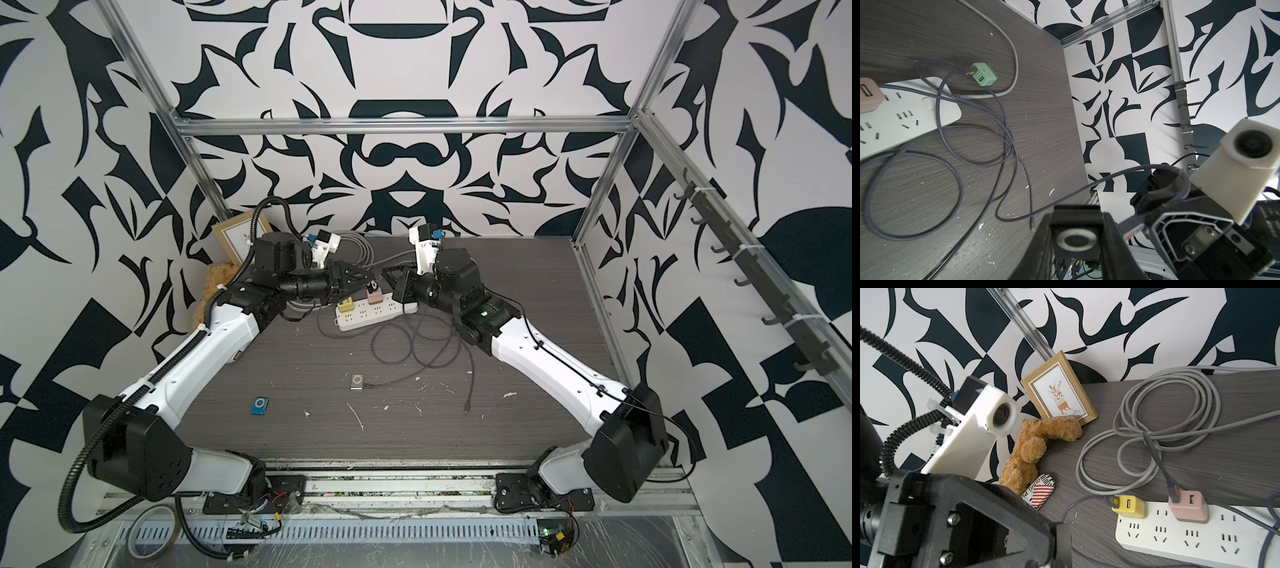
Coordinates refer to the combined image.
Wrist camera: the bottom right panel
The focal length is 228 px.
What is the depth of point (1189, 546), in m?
0.32
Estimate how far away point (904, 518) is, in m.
0.13
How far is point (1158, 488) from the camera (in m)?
0.42
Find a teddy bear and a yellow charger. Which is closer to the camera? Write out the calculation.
Teddy bear: at (1032, 449), depth ~ 59.2 cm
Yellow charger: at (1128, 506), depth ~ 35.3 cm
Comparison: 35.3 < 59.2
Closer: yellow charger
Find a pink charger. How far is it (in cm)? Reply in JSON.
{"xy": [1187, 508], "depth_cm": 30.4}
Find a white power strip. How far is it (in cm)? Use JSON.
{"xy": [1209, 545], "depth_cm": 30.4}
